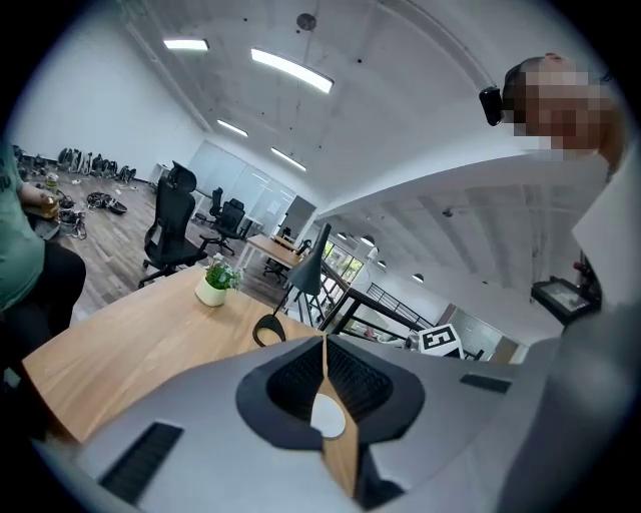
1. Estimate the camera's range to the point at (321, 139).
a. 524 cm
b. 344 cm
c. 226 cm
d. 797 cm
b. 344 cm
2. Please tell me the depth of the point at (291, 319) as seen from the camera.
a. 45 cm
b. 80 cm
b. 80 cm
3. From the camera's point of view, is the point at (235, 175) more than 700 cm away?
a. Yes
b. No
b. No
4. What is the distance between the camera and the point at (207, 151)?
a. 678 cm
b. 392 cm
b. 392 cm
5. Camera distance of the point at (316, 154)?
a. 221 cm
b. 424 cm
b. 424 cm
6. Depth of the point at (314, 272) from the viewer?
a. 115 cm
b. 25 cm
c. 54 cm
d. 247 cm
c. 54 cm
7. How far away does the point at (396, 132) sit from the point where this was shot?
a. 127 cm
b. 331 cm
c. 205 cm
c. 205 cm
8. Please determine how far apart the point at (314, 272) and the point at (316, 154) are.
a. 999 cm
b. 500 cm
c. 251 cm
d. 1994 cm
b. 500 cm
